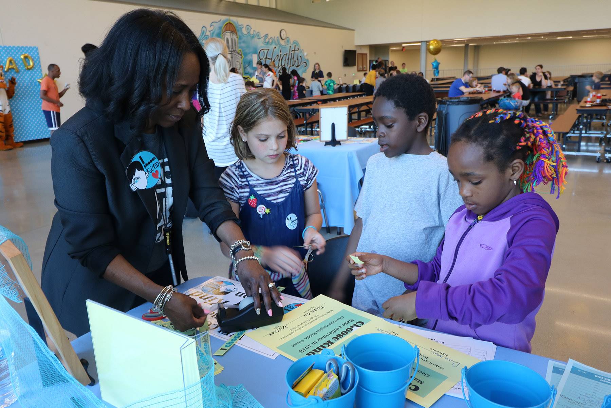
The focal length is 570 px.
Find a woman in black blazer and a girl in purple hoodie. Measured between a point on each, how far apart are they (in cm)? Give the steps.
Woman in black blazer: at (137, 178), depth ≈ 131.2 cm
Girl in purple hoodie: at (487, 235), depth ≈ 126.7 cm
Offset across the image ≈ 79.9 cm
Depth offset = 131.2 − 126.7 = 4.5 cm
Straight-line distance = √(offset across the image² + depth offset²) = √(79.9² + 4.5²) = 80.0 cm
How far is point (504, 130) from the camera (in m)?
1.255
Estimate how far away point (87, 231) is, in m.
1.210
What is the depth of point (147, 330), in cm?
88.1
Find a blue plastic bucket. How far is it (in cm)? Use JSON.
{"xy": [382, 361], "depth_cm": 99.5}
